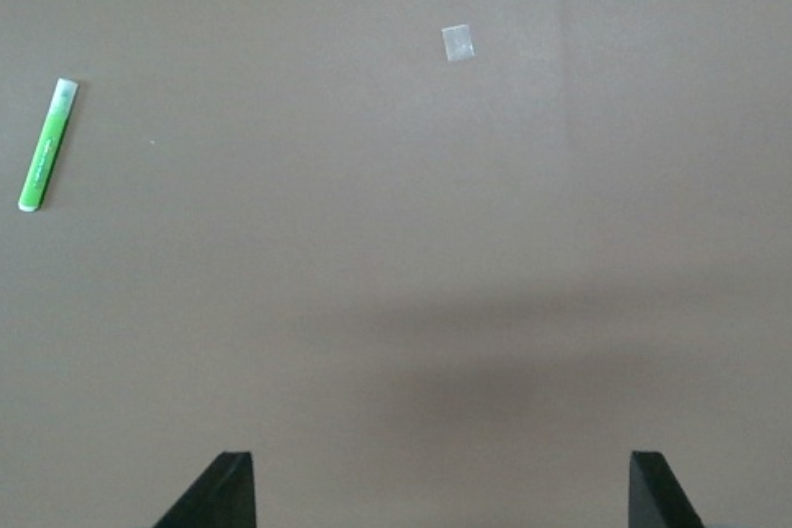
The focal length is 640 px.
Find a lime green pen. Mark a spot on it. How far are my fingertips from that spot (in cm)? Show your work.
Where the fingertips would meet: at (444, 465), depth: about 16.4 cm
Lime green pen: at (48, 145), depth: about 58.5 cm
Ahead = object depth - fingertip depth = 58.5 - 16.4 = 42.1 cm
Right of the fingertips: about -39.5 cm
Down from the fingertips: about -13.7 cm
Straight-line distance = sqrt(ahead^2 + right^2 + down^2) = sqrt(42.1^2 + (-39.5)^2 + (-13.7)^2) = 59.3 cm
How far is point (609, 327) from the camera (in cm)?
58.2
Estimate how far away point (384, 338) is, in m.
0.595
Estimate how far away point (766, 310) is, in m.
0.574
